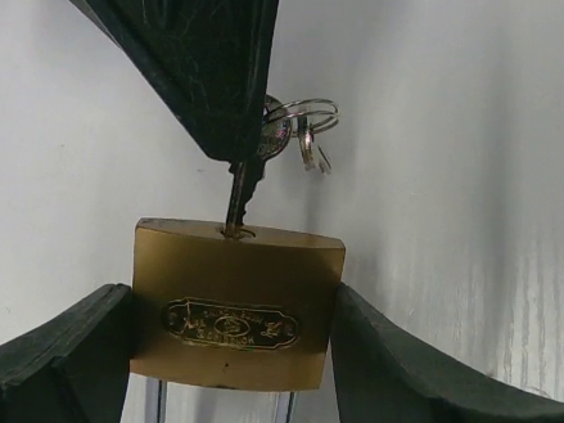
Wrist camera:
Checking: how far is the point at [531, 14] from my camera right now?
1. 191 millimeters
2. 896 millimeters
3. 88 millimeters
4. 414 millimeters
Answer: 1. 191 millimeters
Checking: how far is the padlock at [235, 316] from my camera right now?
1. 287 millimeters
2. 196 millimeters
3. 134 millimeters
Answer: 3. 134 millimeters
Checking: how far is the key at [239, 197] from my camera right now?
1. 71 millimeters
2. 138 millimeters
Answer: 2. 138 millimeters
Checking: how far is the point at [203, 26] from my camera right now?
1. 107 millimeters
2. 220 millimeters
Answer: 1. 107 millimeters
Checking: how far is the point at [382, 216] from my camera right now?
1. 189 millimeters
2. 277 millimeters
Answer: 1. 189 millimeters
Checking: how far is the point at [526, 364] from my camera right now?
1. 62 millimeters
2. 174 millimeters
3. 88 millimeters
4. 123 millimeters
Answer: 2. 174 millimeters
